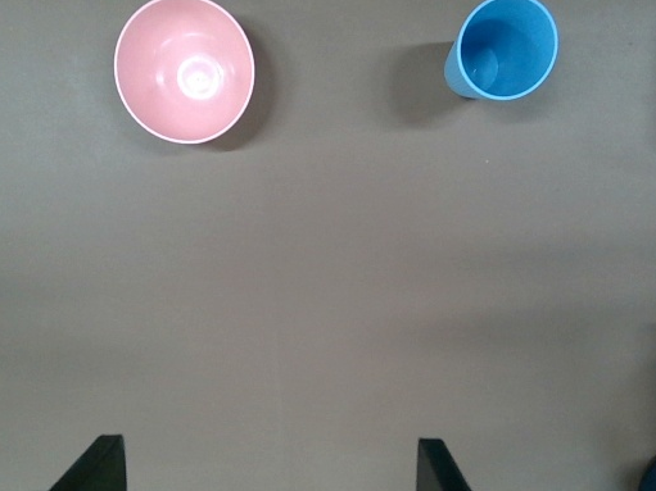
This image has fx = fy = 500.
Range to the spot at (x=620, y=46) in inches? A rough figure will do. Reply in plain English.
The camera is 21 inches from the spot at (x=620, y=46).
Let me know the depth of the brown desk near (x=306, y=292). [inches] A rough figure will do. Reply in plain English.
Depth: 22 inches.
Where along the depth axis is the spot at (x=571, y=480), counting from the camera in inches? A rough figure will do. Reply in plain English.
I'd estimate 24 inches.
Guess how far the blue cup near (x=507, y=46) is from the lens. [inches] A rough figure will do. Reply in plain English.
It's about 19 inches away.
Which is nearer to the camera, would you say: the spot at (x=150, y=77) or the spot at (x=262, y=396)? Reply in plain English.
The spot at (x=150, y=77) is nearer the lens.
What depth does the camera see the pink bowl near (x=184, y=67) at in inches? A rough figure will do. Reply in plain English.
The depth is 20 inches.
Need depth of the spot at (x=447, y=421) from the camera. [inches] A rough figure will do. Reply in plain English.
23 inches or so.
